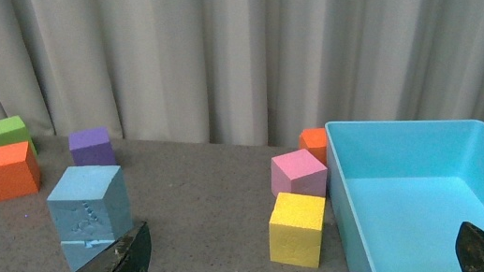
How far should you strafe to line up with the blue block near (89, 202)?
=> 7.3 inches left
Is the yellow cube near (297, 216) right of the gripper or left of it?
=> right
Would the hand remain short of the yellow cube near (297, 216) following a 20 inches forward move along its axis? (yes/no)
=> no
How far forward until the jaws are level with the blue block near (89, 202)?
=> 8.7 inches
